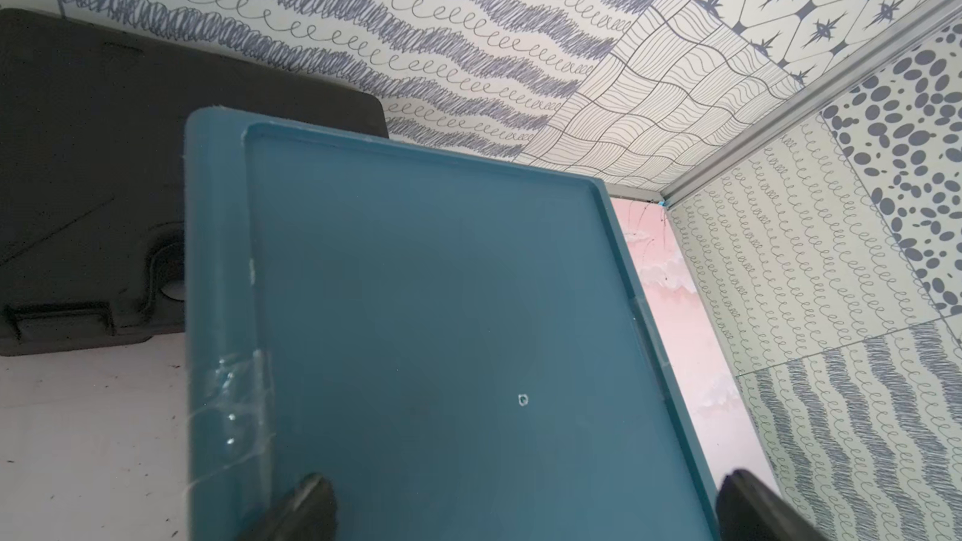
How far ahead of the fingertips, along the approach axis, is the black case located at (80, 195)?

15.4 centimetres along the approach axis.

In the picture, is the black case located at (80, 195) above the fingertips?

Yes.

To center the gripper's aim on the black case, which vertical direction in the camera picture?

Up, in the camera frame.

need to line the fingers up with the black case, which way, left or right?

My answer: left.

